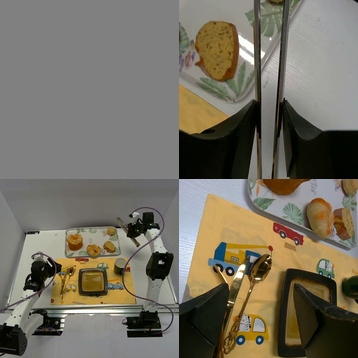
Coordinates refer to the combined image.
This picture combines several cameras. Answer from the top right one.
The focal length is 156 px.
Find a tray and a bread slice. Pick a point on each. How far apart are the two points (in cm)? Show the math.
Tray: at (224, 94), depth ≈ 30.0 cm
Bread slice: at (216, 49), depth ≈ 27.3 cm
Gap in the image plane ≈ 7.9 cm
Depth gap = 30.0 - 27.3 = 2.7 cm
Distance = √(gap in the image plane² + depth gap²) = √(7.9² + 2.7²) = 8.3 cm
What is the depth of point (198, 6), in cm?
29.2
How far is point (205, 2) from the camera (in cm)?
29.2
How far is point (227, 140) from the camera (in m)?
0.063
